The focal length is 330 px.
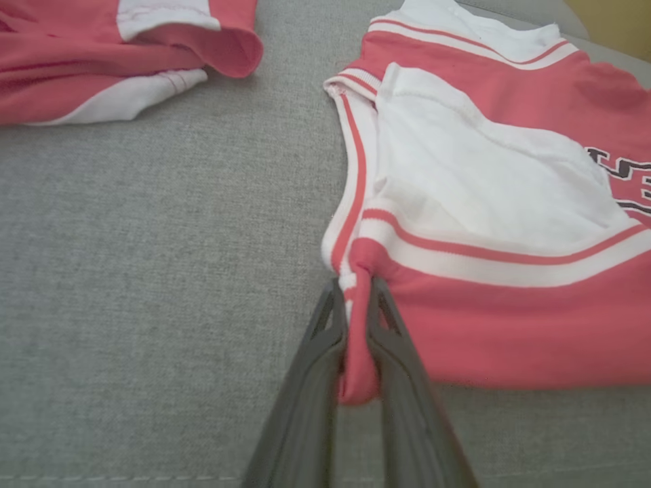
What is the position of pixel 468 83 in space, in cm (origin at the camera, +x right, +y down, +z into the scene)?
(8.7, -9.8, 19.6)

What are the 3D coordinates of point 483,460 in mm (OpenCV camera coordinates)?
(60, 82, 116)

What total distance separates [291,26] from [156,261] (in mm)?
181

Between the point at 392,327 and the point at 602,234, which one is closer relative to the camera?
the point at 392,327

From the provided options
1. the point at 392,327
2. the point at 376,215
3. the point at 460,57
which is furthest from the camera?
the point at 460,57

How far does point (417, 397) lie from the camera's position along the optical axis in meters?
0.063

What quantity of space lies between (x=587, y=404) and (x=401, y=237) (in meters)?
0.109

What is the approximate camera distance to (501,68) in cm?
21.0

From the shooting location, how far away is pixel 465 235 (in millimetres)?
123

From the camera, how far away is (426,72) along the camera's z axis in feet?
0.612

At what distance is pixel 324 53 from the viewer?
0.679ft

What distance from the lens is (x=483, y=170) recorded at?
15.0 centimetres

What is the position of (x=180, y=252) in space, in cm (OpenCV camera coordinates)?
(-5.3, 0.3, 12.7)

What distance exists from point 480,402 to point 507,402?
12mm

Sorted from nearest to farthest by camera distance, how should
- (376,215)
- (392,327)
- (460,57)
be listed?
(392,327), (376,215), (460,57)

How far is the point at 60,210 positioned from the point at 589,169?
0.236 metres

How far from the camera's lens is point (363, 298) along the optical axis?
0.092m

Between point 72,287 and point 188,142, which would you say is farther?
point 188,142

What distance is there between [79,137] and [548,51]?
0.290 metres

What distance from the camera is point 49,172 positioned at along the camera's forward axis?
136 millimetres

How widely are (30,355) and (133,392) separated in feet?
0.114

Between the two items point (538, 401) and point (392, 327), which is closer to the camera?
point (392, 327)

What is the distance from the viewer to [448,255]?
118mm
